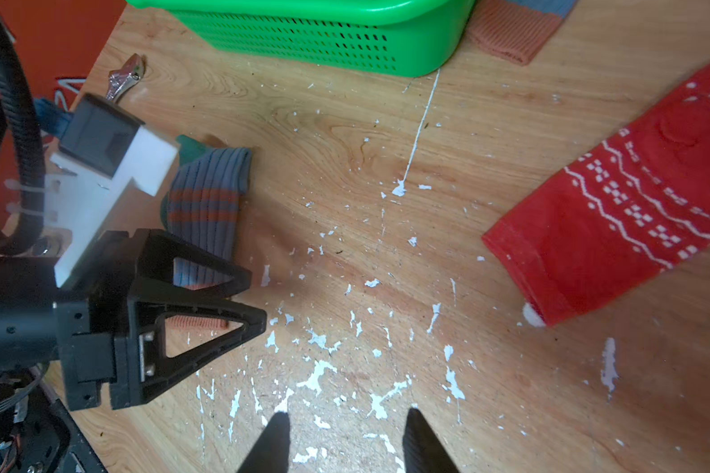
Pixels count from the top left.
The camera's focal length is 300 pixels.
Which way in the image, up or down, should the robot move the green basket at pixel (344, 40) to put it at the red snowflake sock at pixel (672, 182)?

down

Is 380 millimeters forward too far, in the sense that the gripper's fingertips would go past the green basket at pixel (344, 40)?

yes

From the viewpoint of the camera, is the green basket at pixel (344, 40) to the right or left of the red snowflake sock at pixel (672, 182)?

left

